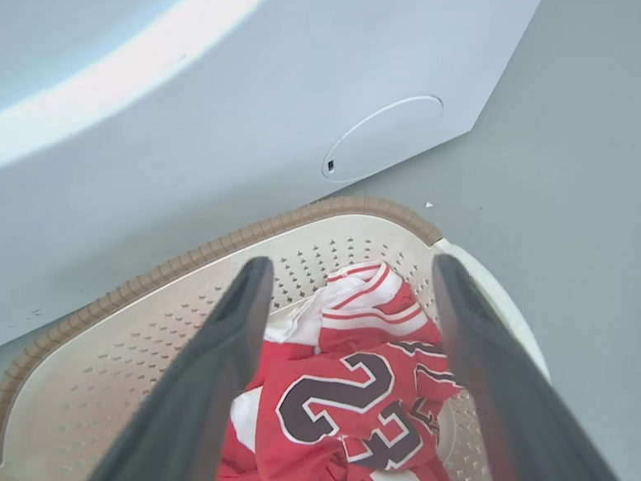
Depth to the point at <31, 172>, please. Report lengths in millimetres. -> about 219 mm
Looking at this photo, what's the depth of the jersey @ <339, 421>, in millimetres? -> about 266 mm
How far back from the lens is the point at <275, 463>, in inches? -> about 10.7 in
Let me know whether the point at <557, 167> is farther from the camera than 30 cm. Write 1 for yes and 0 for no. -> 1
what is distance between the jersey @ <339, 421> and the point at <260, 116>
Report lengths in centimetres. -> about 19.9 cm
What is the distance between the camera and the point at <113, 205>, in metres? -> about 0.274 m
